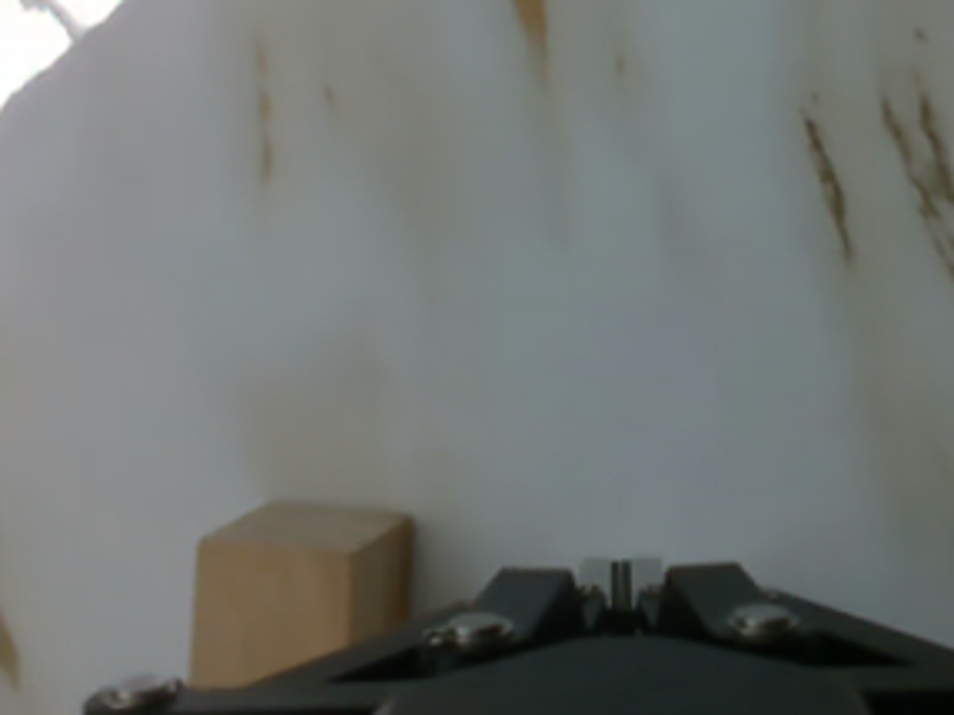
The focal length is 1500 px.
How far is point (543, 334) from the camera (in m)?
0.292
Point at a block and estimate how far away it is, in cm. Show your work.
Pixel: (307, 567)
Edge pixels: (197, 595), (407, 595)
Size in pixels = 407 - 197 = 210 px
Actual size: about 3.9 cm
Depth = focal length * actual size / size in pixels = 1500 * 3.9 / 210 = 27.9 cm
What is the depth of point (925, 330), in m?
0.279
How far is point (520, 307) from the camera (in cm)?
29.3
